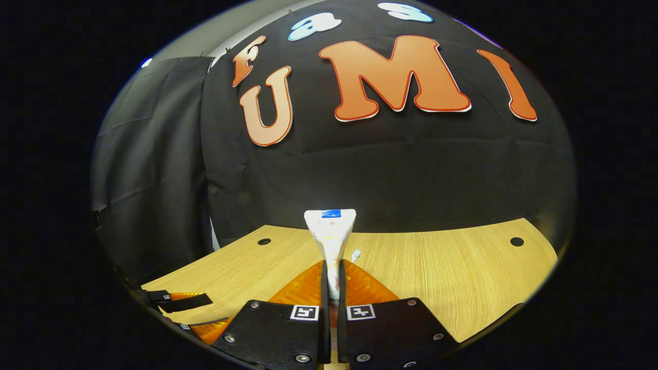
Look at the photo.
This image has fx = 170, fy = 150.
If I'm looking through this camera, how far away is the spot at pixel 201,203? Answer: roughly 24.0in
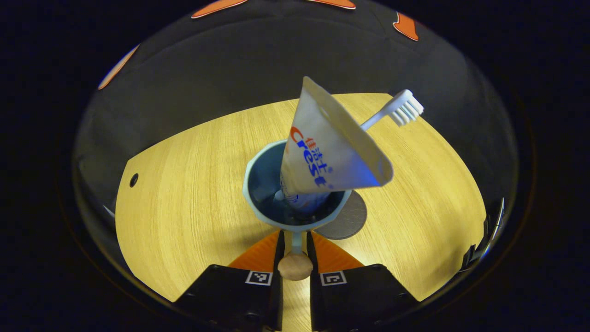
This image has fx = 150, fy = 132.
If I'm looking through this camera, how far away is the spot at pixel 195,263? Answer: roughly 7.4in
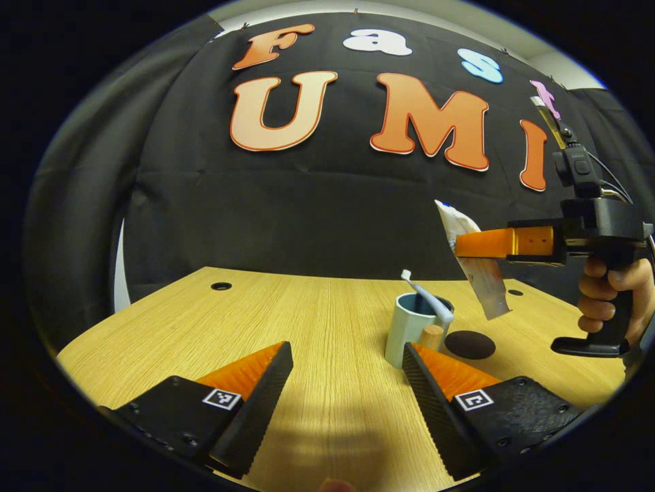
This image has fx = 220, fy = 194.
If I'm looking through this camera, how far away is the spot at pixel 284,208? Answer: roughly 23.4in
